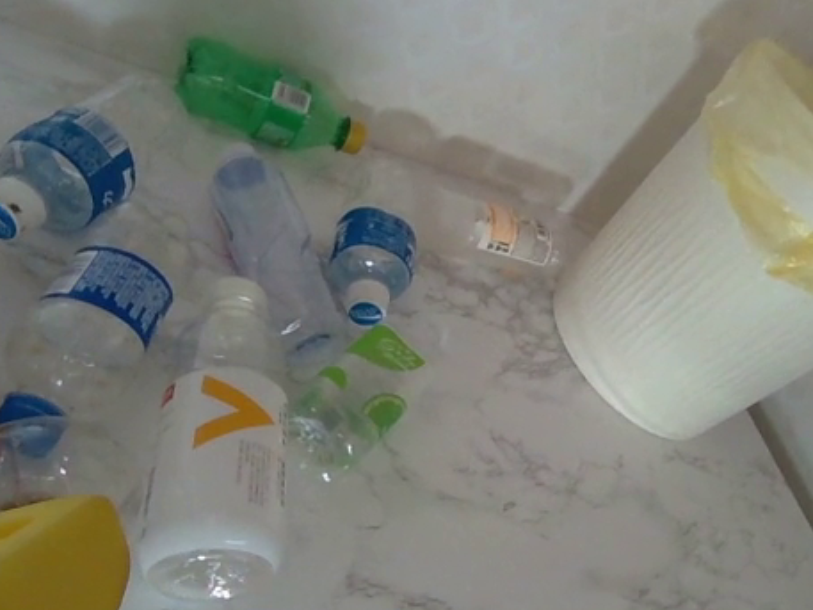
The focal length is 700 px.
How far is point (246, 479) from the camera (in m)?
0.331
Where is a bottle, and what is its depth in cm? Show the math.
Location: (212, 537)
Edge pixels: (159, 437), (285, 439)
Apparent size = √((285 − 159)² + (439 − 437)²) = 126 px
Real size ≈ 6.1 cm
Distance = focal length × real size ÷ apparent size = 700 × 6.1 ÷ 126 = 33.9 cm
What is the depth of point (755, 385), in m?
0.619
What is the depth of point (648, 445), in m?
0.663
